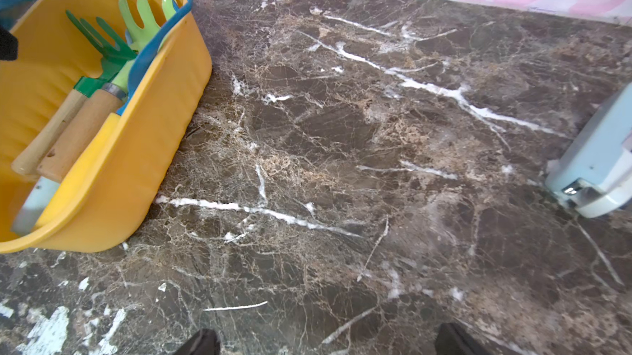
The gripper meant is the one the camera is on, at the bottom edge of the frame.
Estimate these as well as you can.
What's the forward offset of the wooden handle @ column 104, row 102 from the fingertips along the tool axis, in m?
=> 0.166 m
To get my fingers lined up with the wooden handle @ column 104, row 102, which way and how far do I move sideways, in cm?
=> Left by 19.9 cm
